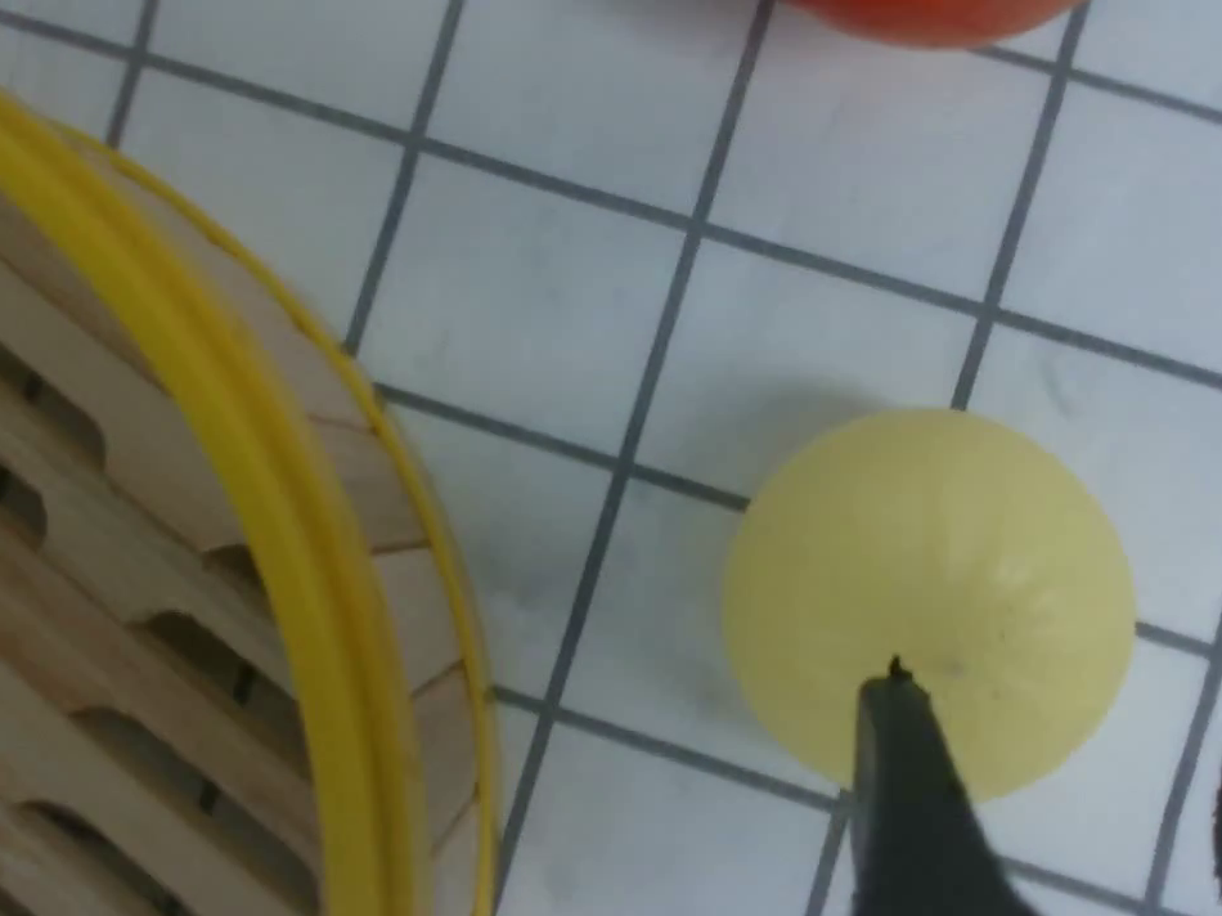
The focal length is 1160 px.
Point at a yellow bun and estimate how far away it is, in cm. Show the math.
Pixel: (928, 551)
Edges: (725, 578), (1134, 625)
Span in pixels = √((1134 − 725)² + (625 − 578)²) = 412 px
Physical span ≈ 5.4 cm
Depth = focal length × physical span / span in pixels = 1160 × 5.4 / 412 = 15.2 cm
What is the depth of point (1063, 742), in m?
0.151
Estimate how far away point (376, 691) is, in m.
0.126
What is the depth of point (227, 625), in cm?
16.0
